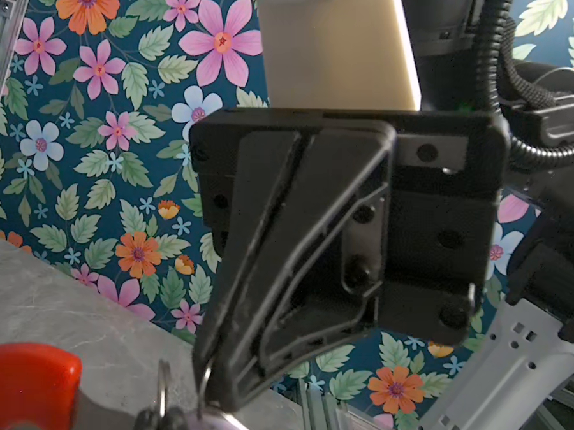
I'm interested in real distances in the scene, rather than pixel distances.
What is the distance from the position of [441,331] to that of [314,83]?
0.088 meters

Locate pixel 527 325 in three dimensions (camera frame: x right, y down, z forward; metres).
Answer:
(0.202, 0.090, 0.465)

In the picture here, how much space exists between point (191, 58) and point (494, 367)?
0.549 m

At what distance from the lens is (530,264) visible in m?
0.465

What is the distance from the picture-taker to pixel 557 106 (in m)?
0.242

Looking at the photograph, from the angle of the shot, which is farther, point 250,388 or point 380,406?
point 380,406

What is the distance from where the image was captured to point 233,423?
3.49 inches

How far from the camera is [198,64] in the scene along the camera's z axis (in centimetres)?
69.2

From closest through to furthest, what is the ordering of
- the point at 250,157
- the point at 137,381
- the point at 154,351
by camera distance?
the point at 250,157
the point at 137,381
the point at 154,351

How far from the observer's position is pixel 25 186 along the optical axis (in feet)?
2.370

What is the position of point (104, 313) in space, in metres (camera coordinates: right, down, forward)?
(-0.303, 0.156, 0.667)

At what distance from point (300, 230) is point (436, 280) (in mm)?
63

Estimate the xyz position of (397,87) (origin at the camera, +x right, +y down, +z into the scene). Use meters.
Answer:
(0.033, -0.039, 0.153)

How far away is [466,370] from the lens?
49.0 cm

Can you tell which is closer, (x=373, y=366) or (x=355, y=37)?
(x=355, y=37)

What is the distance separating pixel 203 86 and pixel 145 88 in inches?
4.06

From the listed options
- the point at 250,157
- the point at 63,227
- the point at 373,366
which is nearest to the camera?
the point at 250,157

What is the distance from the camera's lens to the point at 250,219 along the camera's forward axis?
0.122 m

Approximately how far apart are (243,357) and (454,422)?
43.4cm

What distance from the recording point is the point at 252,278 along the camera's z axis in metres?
0.110

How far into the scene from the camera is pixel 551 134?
0.242 m

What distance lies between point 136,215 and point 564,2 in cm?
69.9

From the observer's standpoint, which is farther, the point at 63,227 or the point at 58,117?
the point at 63,227
